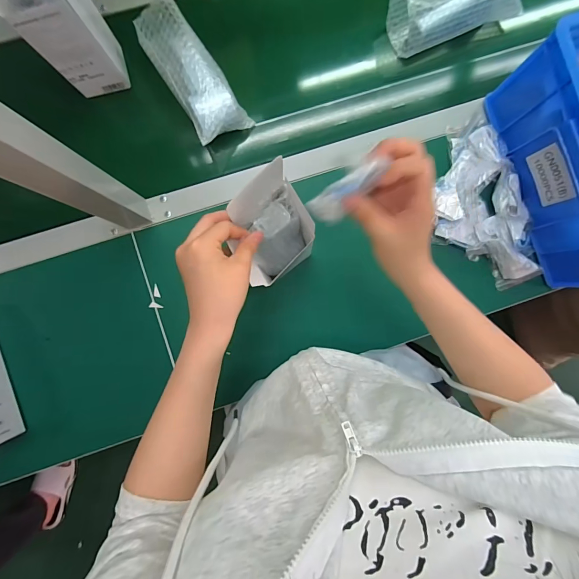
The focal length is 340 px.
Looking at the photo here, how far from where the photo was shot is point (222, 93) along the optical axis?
470 mm

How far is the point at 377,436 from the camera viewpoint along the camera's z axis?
0.234 meters

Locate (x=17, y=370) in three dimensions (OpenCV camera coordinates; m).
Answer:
(-0.405, 0.118, 0.525)

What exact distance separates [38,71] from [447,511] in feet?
2.423

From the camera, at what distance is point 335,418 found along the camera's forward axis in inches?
10.18

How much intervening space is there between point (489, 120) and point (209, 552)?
65.0 centimetres

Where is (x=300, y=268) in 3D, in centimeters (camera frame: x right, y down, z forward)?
(1.8, -3.5, 53.0)

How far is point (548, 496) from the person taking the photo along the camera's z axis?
0.170m

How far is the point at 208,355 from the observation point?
310 millimetres

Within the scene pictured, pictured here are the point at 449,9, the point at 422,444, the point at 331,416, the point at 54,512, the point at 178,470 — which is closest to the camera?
the point at 422,444

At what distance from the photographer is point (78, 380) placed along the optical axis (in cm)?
55.1

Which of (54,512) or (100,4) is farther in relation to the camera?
(54,512)

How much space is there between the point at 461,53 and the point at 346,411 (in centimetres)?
66.2

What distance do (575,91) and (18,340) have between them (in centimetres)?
81.5

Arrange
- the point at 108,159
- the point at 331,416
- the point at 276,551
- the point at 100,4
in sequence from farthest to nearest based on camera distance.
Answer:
the point at 108,159
the point at 100,4
the point at 331,416
the point at 276,551

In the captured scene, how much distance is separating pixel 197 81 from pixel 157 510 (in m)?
0.511

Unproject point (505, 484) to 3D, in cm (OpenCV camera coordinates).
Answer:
(11.3, 10.1, 17.7)

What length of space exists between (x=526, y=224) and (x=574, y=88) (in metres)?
0.196

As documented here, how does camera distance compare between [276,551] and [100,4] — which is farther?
[100,4]

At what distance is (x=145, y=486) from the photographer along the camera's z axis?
309mm

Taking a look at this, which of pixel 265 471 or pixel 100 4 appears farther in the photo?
pixel 100 4

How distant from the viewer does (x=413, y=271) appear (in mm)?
308

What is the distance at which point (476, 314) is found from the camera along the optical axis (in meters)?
0.328
